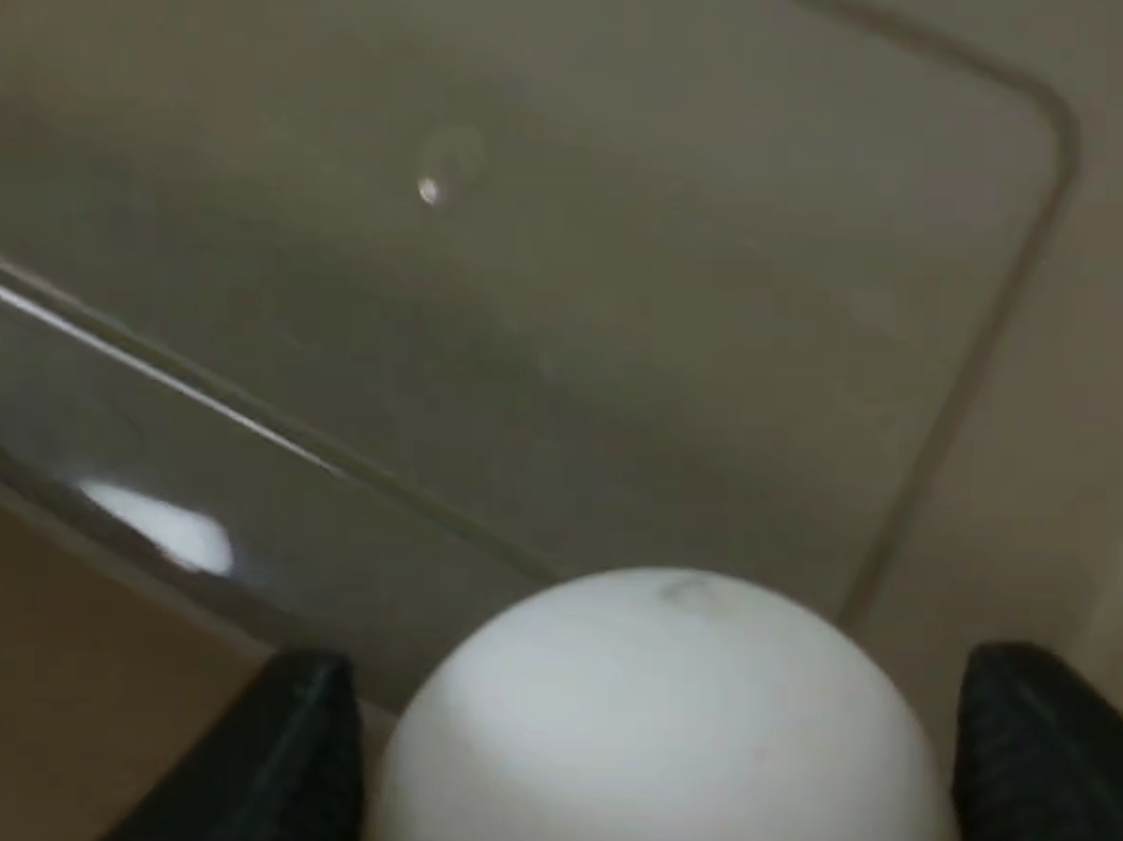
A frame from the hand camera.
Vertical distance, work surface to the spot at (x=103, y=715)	43 millimetres
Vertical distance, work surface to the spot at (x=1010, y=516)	0 millimetres
